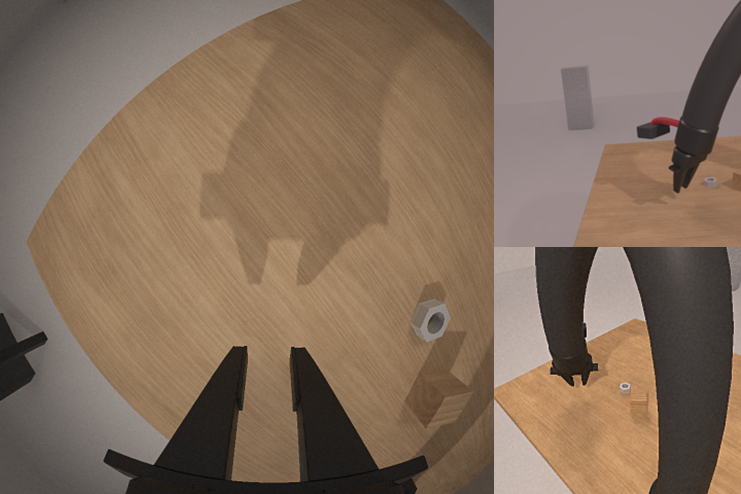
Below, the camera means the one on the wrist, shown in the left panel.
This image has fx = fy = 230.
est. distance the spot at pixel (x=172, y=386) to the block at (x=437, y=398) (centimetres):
19.7
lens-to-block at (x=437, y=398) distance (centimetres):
9.7
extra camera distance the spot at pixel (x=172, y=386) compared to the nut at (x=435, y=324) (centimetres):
2.9
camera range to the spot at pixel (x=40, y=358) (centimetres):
92.3
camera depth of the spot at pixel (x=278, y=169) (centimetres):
13.3
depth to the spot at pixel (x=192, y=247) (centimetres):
14.2
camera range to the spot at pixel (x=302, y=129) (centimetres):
13.0
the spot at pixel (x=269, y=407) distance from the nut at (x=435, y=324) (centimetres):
13.7
